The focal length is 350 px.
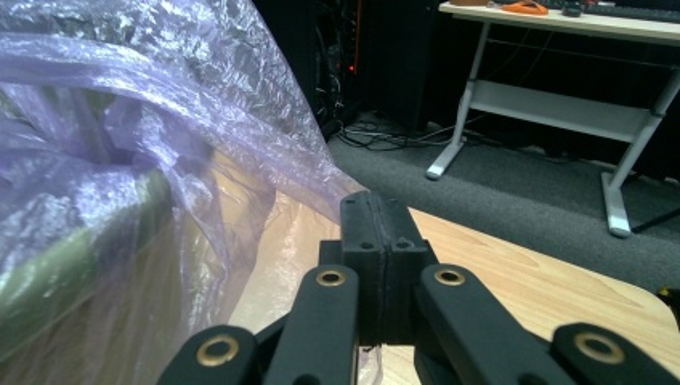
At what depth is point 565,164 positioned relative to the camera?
182.2cm

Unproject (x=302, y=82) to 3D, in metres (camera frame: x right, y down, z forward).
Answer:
(-0.164, -0.488, 1.547)

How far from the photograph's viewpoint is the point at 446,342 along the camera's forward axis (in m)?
0.06

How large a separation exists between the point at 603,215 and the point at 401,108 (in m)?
1.01

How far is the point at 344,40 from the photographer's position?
1.89 meters

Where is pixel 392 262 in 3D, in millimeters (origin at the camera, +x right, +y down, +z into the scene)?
(12, 16, 80)

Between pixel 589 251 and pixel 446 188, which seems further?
pixel 446 188

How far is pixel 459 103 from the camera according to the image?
1.83 meters

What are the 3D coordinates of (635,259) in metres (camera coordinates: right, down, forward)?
(1.097, 0.246, 1.280)

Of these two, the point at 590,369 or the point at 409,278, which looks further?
the point at 409,278

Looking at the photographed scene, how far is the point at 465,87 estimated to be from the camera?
1701 mm

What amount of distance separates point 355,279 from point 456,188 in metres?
1.63

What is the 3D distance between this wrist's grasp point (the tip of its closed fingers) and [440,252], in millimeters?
263

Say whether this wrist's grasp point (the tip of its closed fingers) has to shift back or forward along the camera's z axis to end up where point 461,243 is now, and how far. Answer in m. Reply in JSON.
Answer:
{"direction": "forward", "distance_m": 0.253}

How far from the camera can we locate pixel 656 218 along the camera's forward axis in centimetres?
137.7

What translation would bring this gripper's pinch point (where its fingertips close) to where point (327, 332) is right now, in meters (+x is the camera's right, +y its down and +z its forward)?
(-0.011, 0.016, -0.057)

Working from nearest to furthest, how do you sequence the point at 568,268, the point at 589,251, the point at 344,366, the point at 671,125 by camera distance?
1. the point at 344,366
2. the point at 568,268
3. the point at 589,251
4. the point at 671,125

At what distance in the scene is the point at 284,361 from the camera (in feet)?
0.16

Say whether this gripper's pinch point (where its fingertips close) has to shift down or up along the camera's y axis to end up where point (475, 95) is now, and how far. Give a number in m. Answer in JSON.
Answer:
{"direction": "up", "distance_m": 0.487}

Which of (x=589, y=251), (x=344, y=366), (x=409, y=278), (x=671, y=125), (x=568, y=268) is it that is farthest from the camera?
(x=671, y=125)

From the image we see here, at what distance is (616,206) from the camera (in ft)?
4.83

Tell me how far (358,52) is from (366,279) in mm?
2022

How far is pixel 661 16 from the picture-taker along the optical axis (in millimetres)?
1154

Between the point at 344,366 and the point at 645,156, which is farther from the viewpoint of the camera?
the point at 645,156

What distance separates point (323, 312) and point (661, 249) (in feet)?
5.83

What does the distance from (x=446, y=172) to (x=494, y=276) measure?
1452mm

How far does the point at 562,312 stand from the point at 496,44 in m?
1.65
